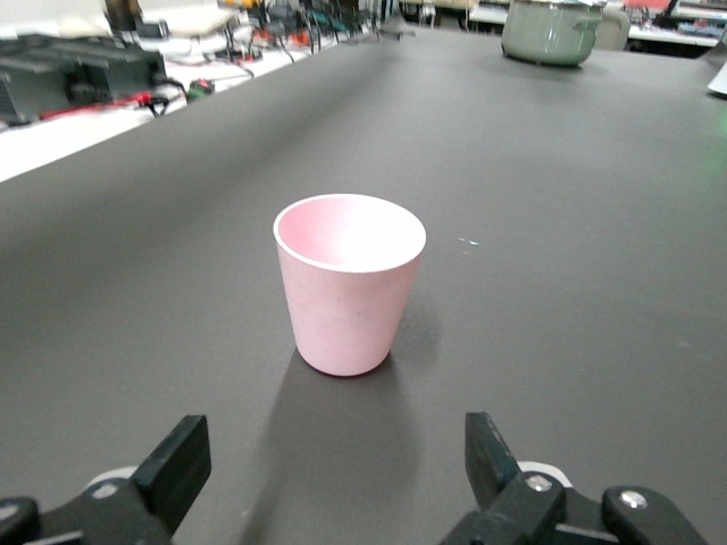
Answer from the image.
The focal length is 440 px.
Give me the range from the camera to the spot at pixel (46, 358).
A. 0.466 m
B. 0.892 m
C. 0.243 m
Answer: C
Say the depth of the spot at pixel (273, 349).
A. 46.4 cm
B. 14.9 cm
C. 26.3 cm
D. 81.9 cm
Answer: C
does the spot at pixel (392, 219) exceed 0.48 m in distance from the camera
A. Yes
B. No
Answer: B
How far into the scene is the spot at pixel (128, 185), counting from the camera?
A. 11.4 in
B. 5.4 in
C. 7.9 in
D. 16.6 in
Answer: D
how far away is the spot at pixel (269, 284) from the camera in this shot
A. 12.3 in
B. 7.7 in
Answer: A
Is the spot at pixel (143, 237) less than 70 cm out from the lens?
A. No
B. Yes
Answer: B
